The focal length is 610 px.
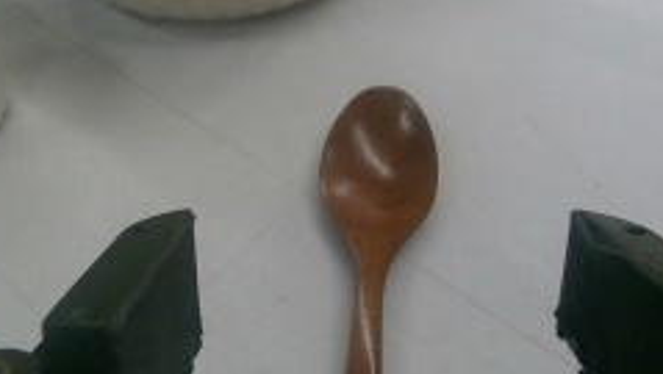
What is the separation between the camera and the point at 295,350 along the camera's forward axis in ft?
0.607

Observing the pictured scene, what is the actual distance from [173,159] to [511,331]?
0.139m

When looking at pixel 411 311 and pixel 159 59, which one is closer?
pixel 411 311

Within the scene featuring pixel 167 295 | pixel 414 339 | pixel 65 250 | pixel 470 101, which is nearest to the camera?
pixel 167 295

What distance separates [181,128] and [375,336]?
0.393 feet

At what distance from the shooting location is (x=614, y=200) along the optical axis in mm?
220

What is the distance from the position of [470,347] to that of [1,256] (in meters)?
0.161

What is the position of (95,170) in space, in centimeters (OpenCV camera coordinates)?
(-9.1, -0.6, 23.1)

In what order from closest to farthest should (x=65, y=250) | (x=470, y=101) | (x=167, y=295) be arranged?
(x=167, y=295), (x=65, y=250), (x=470, y=101)

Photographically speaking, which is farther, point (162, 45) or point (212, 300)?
point (162, 45)

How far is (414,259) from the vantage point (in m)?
0.205

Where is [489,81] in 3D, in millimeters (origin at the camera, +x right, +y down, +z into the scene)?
(67, -45, 260)

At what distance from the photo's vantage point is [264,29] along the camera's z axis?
284mm

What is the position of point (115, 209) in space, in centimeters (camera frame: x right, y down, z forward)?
(-7.9, 0.8, 22.0)

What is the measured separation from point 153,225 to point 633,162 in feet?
0.653

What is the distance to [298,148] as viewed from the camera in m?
0.237

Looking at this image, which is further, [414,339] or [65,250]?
[65,250]

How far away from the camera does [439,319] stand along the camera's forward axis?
191 mm

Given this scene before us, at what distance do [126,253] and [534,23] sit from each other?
0.820 ft

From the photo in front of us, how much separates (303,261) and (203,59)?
0.116m

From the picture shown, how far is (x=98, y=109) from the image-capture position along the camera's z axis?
0.252 metres

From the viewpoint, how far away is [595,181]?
0.226 m

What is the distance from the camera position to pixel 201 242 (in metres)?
0.210
